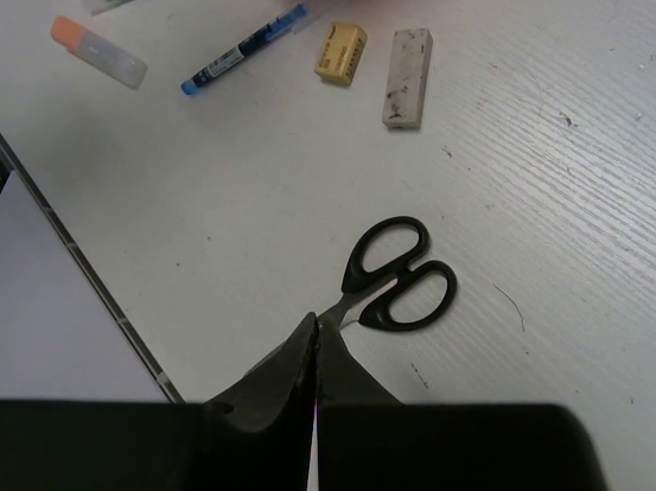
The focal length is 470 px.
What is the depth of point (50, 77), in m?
0.442
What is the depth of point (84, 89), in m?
0.415
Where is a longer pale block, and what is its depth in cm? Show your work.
Location: (413, 45)
Edge pixels: (400, 127), (414, 30)
Apparent span = √((414 − 400)² + (127 − 30)²) = 98 px
True span ≈ 5.6 cm
Distance from the camera = focal length × true span / apparent span = 470 × 5.6 / 98 = 26.9 cm
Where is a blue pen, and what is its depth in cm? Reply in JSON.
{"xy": [326, 1], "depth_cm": 30.2}
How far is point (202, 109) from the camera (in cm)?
34.7
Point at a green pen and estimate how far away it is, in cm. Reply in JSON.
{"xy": [94, 1], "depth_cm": 41.6}
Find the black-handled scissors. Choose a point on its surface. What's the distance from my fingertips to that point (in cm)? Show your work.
Where the fingertips would meet: at (318, 324), depth ≈ 14.9 cm
Black-handled scissors: at (360, 282), depth ≈ 27.2 cm
Ahead = object depth − fingertip depth = 27.2 − 14.9 = 12.3 cm
Right of the fingertips ≈ 1.9 cm
Down from the fingertips ≈ -1.1 cm
Straight-line distance = √(ahead² + right² + down²) = √(12.3² + 1.9² + (-1.1)²) = 12.5 cm
